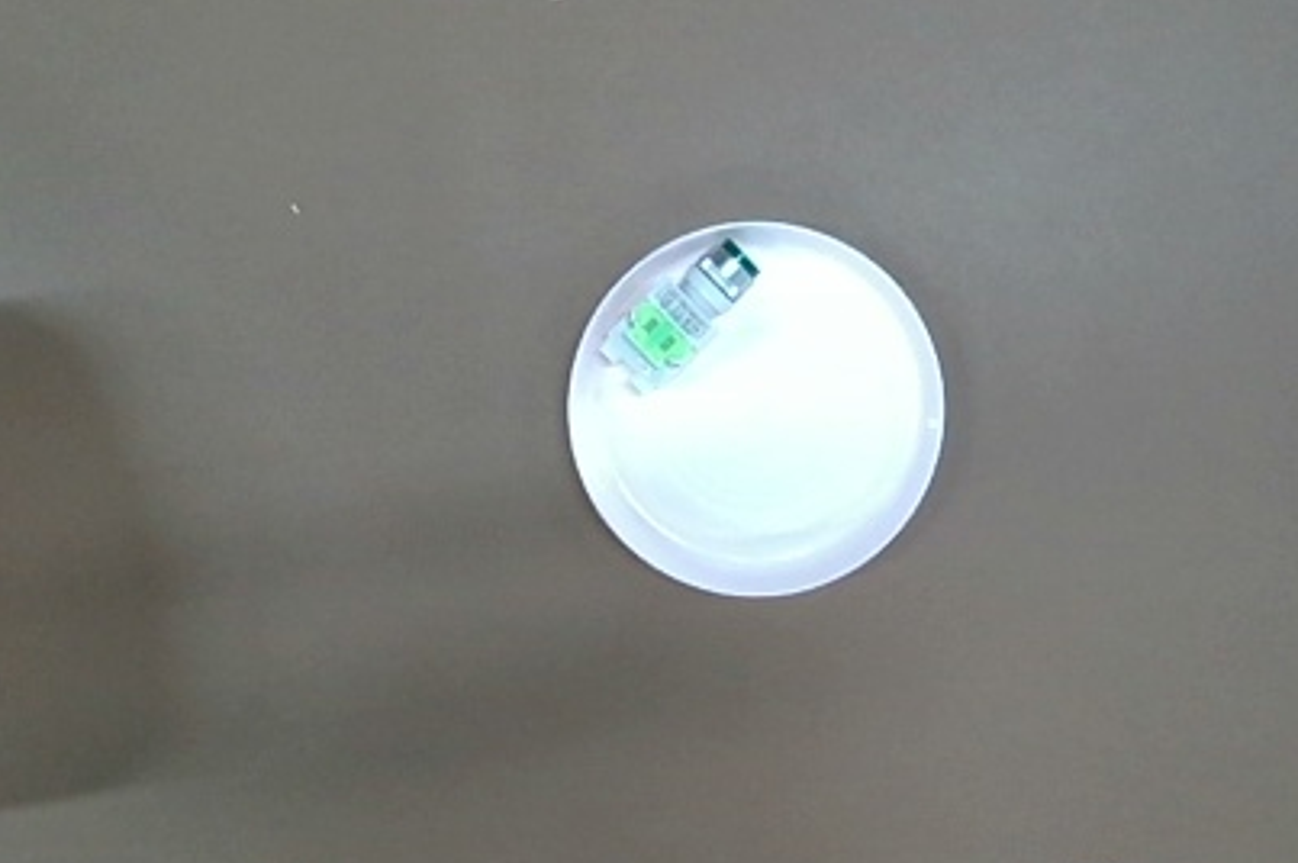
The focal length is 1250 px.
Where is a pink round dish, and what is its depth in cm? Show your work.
Position in the image: (797, 478)
Opposite edges: (568, 410), (945, 410)
Size in the image = 945 - 568 = 377 px
Real size ~ 18.6 cm
Distance from the camera = focal length * real size / size in the image = 1250 * 18.6 / 377 = 61.7 cm
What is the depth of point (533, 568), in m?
0.636
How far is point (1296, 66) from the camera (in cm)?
61.3
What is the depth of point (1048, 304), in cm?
62.5
